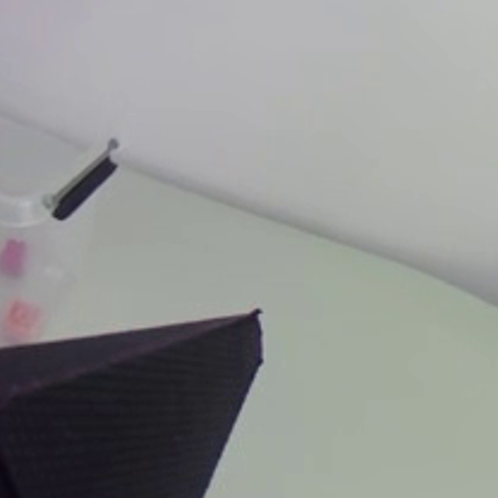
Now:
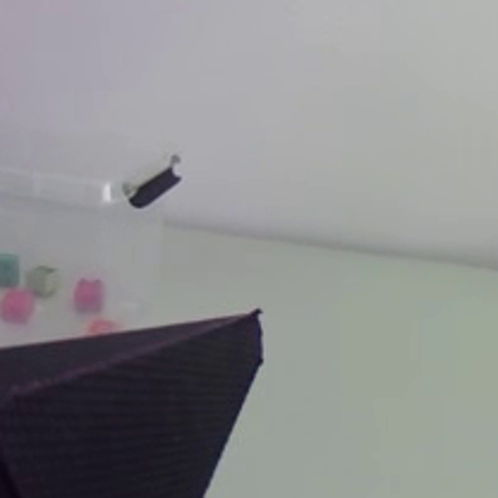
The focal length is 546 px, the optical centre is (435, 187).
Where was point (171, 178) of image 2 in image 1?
[106, 168]
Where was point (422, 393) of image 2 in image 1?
[332, 438]
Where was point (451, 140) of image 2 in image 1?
[428, 139]
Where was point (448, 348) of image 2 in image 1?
[371, 382]
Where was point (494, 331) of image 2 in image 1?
[422, 365]
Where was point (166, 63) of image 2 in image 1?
out of view
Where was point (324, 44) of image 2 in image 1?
[314, 8]
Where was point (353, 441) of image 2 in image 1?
[253, 488]
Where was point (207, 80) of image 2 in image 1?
[181, 20]
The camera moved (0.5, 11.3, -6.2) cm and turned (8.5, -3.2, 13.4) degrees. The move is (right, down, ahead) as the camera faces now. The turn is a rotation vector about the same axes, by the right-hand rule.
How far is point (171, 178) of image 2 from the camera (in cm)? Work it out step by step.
In image 1: (106, 168)
Lens distortion: too large to triangulate
Estimated depth ≈ 45.0 cm
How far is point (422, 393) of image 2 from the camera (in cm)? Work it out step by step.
In image 1: (332, 438)
Lens distortion: too large to triangulate
Estimated depth ≈ 47.3 cm
